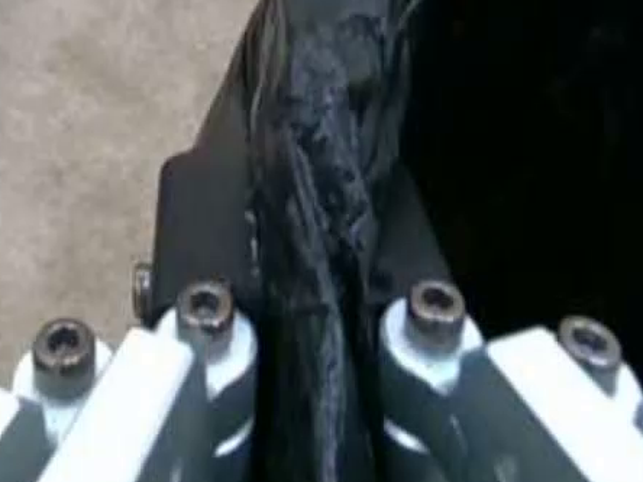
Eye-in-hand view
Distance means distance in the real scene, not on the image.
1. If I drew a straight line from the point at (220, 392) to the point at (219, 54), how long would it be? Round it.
Straight line: 62 cm.
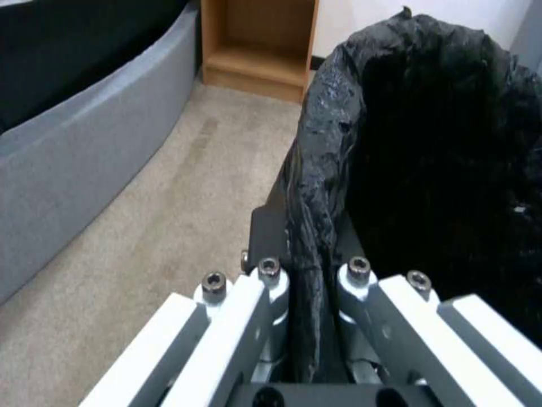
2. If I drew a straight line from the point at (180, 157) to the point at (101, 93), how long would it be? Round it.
Straight line: 23 cm.
